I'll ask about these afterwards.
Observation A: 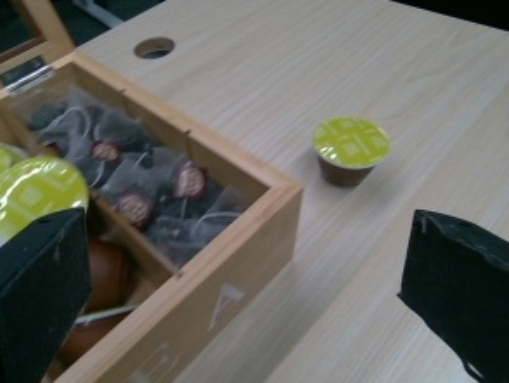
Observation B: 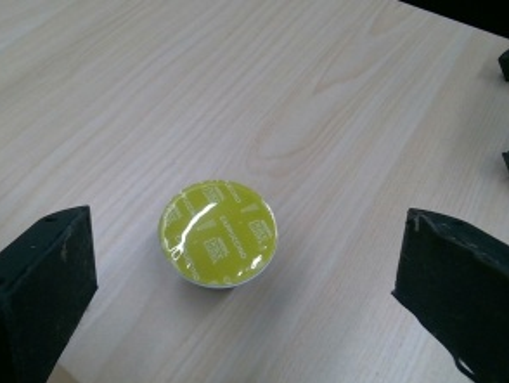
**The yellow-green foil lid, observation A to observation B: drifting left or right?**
left

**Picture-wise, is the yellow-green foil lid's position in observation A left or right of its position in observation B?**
right

